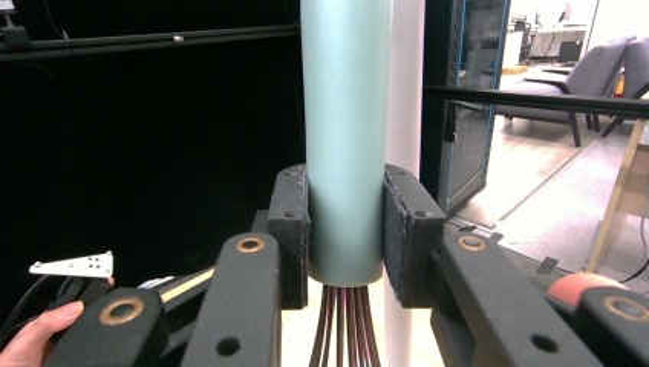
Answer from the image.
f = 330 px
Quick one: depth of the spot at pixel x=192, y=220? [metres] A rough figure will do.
1.25
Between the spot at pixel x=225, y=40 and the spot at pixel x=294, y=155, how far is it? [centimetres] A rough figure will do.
55
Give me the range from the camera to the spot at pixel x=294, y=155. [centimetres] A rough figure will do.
147
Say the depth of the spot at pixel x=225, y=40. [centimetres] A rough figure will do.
107
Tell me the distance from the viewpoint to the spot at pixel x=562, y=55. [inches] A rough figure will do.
162
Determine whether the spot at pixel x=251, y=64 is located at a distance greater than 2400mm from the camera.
No.
